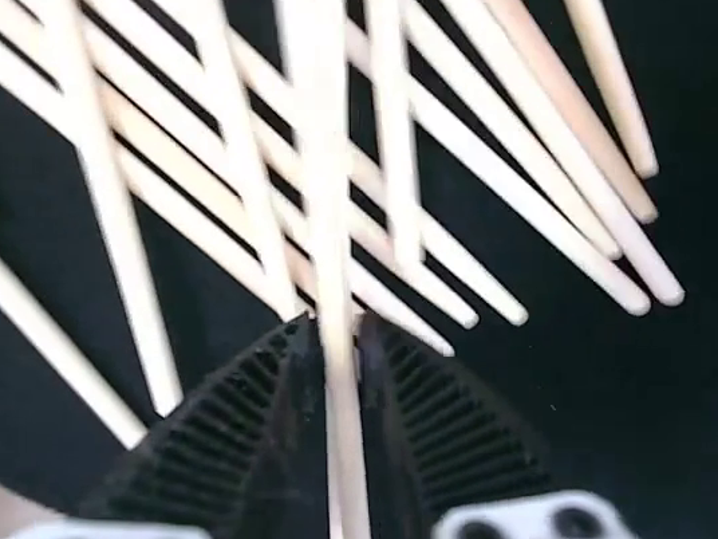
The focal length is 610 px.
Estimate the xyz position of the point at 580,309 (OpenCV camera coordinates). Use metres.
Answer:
(0.052, 0.009, 0.143)

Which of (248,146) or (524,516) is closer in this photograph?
(524,516)

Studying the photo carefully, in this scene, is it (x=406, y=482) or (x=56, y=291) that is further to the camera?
(x=56, y=291)

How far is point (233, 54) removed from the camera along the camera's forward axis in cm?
11.4

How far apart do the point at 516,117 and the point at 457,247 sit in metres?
0.030

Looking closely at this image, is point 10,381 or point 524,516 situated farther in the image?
point 10,381

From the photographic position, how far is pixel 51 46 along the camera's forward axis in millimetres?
111

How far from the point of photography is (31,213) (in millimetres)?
126

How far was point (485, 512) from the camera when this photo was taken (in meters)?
0.077

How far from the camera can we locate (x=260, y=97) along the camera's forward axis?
11.8 centimetres

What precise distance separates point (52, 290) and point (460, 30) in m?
0.100

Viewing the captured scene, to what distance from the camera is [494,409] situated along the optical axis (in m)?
0.099

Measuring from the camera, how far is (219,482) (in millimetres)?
91

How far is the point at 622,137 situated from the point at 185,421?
0.100m

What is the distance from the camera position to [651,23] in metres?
0.117

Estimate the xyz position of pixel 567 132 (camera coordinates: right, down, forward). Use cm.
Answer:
(4.2, -2.8, 12.2)

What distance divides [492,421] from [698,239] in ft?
0.247

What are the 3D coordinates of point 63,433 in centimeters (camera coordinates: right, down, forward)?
(-7.1, 3.9, 15.0)

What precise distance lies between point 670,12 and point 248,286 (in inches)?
4.00

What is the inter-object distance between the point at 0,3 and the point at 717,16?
0.442 ft

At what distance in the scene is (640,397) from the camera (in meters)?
0.155

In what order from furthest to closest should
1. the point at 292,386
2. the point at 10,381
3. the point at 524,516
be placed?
the point at 10,381 > the point at 292,386 > the point at 524,516

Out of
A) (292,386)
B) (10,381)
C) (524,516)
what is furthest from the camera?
(10,381)
